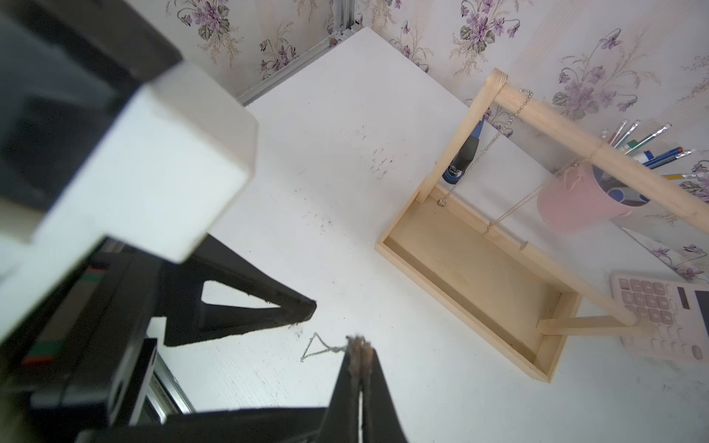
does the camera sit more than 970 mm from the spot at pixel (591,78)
no
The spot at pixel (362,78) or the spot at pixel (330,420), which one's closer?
the spot at pixel (330,420)
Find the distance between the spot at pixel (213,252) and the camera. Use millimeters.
approx. 113 mm
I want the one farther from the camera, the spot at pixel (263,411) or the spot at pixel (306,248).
the spot at pixel (306,248)
